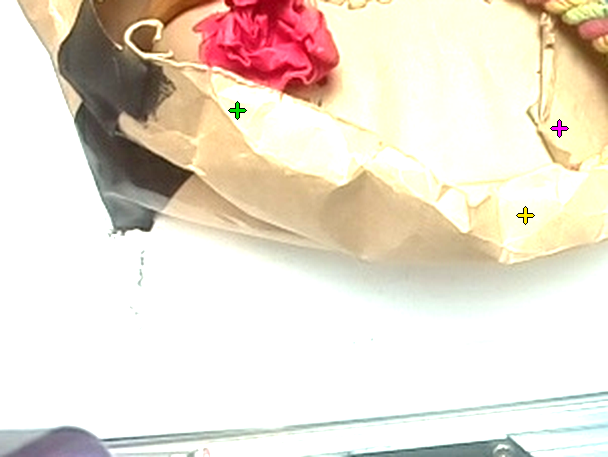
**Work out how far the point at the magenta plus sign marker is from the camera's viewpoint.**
0.285 meters

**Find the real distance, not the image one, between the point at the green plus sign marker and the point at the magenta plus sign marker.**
0.161 meters

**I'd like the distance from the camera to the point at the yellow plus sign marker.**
0.188 meters

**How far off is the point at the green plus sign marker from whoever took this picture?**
0.195 meters

